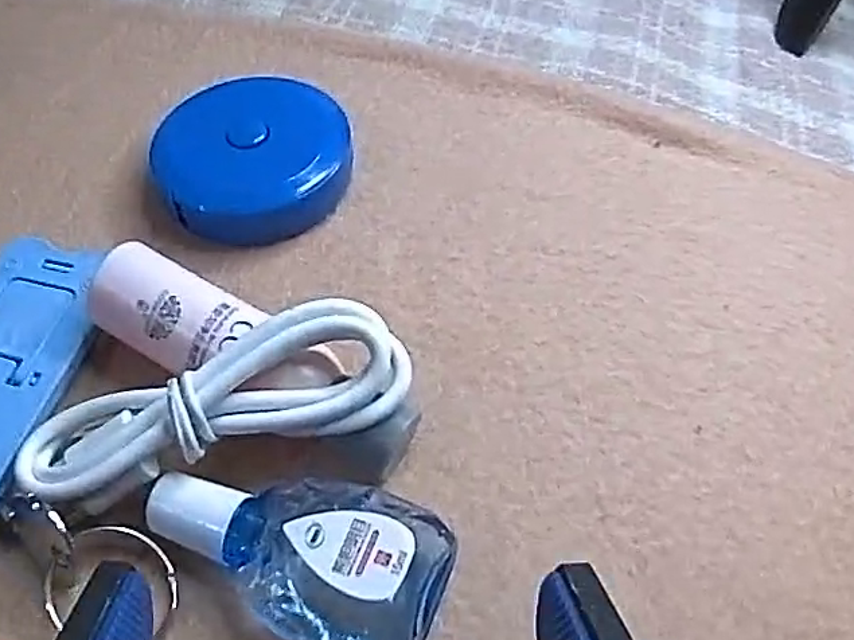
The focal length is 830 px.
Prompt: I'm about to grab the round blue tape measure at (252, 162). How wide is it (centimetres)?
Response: 4.9 centimetres

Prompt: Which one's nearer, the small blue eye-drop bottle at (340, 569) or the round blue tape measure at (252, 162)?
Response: the small blue eye-drop bottle

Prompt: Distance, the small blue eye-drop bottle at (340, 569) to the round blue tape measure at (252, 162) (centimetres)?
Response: 10.1 centimetres

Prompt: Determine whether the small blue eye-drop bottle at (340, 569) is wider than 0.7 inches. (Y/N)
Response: Y

